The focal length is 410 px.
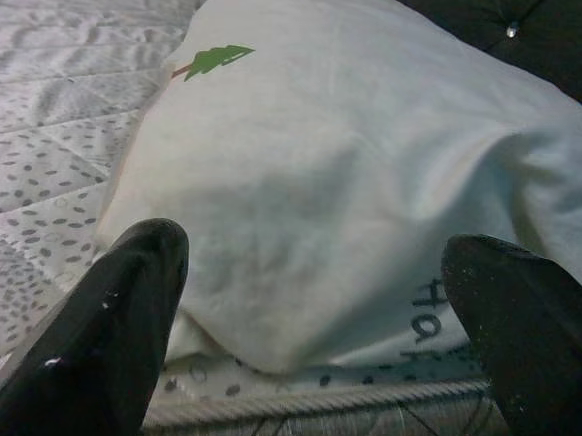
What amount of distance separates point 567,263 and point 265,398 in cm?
16.8

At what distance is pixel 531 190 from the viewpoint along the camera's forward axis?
196 millimetres

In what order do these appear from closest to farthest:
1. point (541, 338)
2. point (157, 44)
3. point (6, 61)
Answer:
point (541, 338), point (6, 61), point (157, 44)

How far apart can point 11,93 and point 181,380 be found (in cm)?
38.0

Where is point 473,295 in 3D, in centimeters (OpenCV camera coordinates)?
(3.9, 1.7, 8.8)

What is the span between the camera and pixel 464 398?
248 mm

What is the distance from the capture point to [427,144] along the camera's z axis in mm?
200

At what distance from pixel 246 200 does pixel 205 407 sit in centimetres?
10.5

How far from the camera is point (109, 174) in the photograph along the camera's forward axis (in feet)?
1.152

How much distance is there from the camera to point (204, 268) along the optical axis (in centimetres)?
20.5

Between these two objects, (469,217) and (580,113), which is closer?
(469,217)

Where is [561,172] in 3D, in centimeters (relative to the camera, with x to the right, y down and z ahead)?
(12.9, -2.2, 19.3)

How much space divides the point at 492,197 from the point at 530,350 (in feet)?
0.462

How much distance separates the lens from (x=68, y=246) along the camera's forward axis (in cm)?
27.1

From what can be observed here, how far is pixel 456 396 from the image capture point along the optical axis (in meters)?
0.247

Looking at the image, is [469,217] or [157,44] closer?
[469,217]

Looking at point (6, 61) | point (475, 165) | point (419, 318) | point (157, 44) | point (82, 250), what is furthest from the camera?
point (157, 44)

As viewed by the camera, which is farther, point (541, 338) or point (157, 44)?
point (157, 44)

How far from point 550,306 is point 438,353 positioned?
0.177m

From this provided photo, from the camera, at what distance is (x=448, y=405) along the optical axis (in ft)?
0.803

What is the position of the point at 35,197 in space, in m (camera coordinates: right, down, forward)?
(-0.189, -0.015, 0.302)

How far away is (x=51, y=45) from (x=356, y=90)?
1.728 feet

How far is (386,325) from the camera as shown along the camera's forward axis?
215 millimetres
